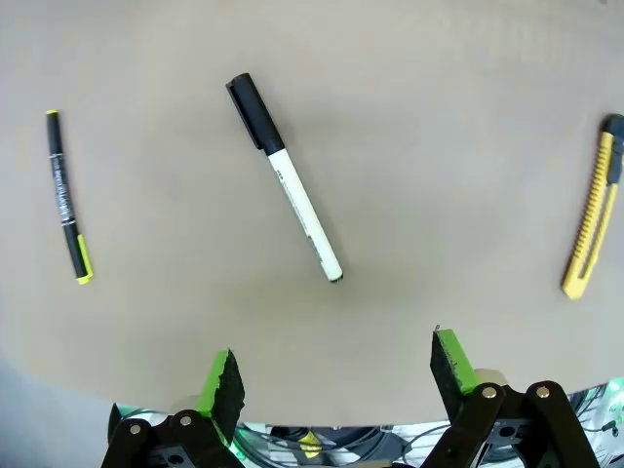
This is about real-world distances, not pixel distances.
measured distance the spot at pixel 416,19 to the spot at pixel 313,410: 11.5 inches.
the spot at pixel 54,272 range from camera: 9.4 inches.
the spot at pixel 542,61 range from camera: 7.0 inches.
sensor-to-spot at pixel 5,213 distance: 9.0 inches.
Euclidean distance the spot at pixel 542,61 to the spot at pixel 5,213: 17.3 inches.
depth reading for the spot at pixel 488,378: 3.7 inches.
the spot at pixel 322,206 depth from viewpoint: 8.4 inches.
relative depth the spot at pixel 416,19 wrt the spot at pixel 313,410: -3.2 inches.
